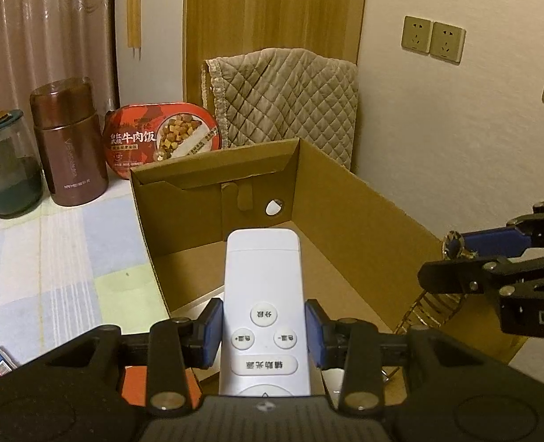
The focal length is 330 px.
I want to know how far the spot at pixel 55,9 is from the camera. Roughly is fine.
34 in

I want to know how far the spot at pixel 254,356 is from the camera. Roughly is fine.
5 in

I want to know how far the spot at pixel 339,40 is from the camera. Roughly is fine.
30 in

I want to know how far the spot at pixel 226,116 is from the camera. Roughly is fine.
25 in

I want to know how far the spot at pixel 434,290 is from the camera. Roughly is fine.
6 in

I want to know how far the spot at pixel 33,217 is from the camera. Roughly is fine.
17 in

